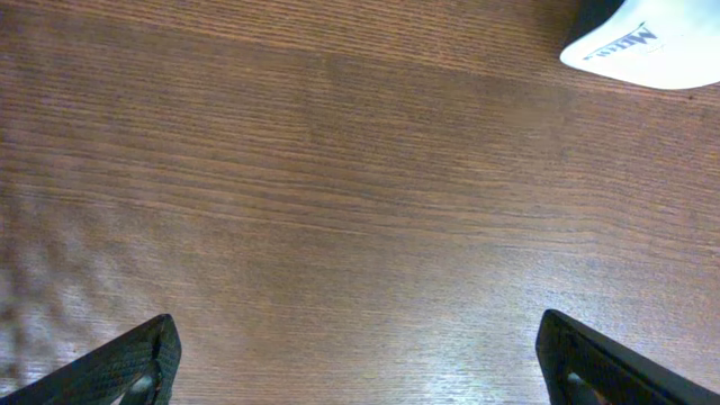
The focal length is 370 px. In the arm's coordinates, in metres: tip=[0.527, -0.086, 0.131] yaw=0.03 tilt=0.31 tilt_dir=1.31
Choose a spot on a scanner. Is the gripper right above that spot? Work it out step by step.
Scanner: pixel (658, 51)
Spot straight below the gripper: (340, 221)
Error right in the picture ≈ 0.159 m
Error up in the picture ≈ 0.097 m
Picture right, in the arm's axes = (cos(yaw), sin(yaw)) = (cos(0.03), sin(0.03)) = (1.000, 0.030)
Picture up, in the arm's axes = (-sin(yaw), cos(yaw)) = (-0.030, 1.000)
Move = error right × picture right + error up × picture up = 0.159 × (1.000, 0.030) + 0.097 × (-0.030, 1.000) = (0.156, 0.102) m
New position = tip + move = (0.527, -0.086) + (0.156, 0.102) = (0.683, 0.016) m
Distance to move = √(0.156² + 0.102²) = 0.186 m
Lined up (within 0.02 m)? 0.186 ≥ 0.02, so no
